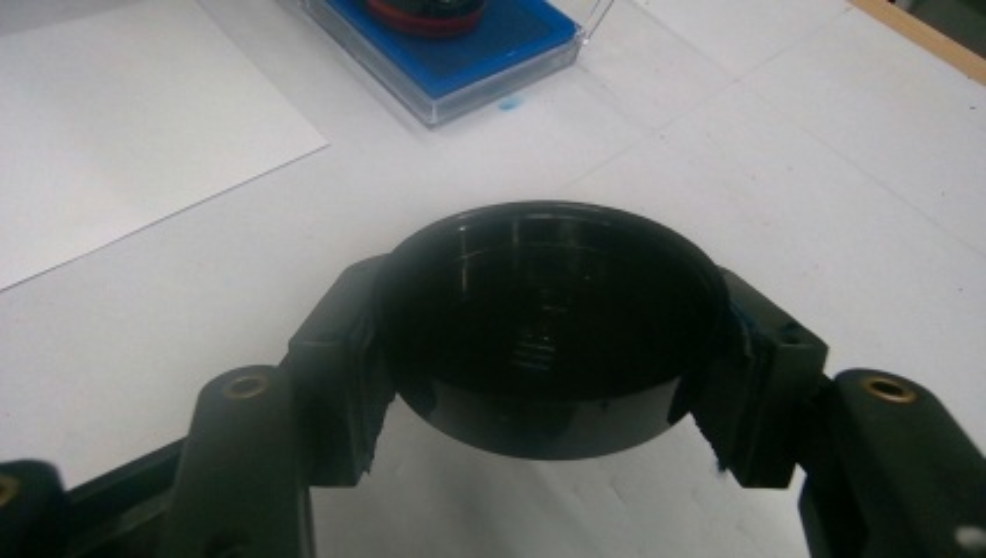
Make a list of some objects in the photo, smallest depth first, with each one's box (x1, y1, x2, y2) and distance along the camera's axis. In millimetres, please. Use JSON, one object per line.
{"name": "white paper sheet", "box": [0, 0, 326, 288], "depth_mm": 169}
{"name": "blue ink pad", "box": [314, 0, 579, 100], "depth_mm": 213}

